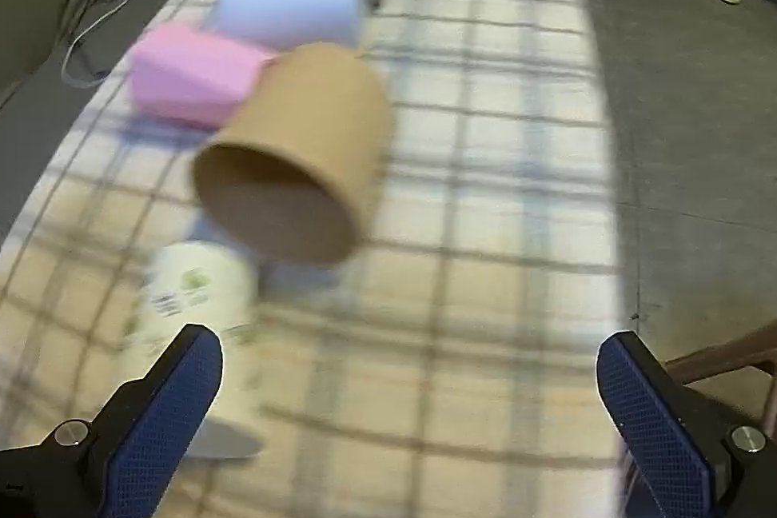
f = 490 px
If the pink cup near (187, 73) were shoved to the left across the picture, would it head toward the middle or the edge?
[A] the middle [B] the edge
[B]
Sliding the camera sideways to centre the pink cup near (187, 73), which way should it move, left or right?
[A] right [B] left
[B]
